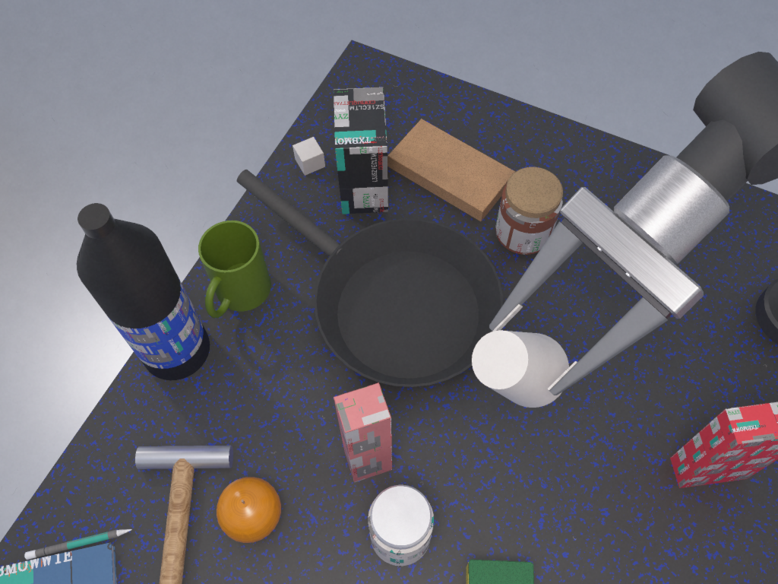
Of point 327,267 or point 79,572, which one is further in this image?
point 327,267

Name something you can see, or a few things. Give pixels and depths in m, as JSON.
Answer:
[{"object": "mug", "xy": [231, 254], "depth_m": 1.039}, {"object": "box", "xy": [365, 431], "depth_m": 0.775}]

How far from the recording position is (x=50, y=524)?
2.983 feet

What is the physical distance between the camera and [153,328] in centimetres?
86.1

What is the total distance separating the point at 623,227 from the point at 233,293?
20.18 inches

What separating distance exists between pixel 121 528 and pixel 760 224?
92.8 cm

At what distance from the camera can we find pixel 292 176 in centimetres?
113.7

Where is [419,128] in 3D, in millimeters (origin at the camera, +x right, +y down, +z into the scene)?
(44, -239, 1143)

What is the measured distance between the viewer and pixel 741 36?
85.46 inches

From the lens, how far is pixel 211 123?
204.1 cm

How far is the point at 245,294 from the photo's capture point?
998 millimetres

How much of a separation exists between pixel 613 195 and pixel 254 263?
0.521 m

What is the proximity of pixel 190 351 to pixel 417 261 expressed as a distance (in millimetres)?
323

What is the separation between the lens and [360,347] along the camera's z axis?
1.006 metres

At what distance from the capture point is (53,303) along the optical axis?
5.903 feet

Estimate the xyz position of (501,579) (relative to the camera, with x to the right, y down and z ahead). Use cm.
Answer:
(12.1, 30.9, 84.0)

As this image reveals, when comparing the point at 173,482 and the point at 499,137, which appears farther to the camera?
the point at 499,137
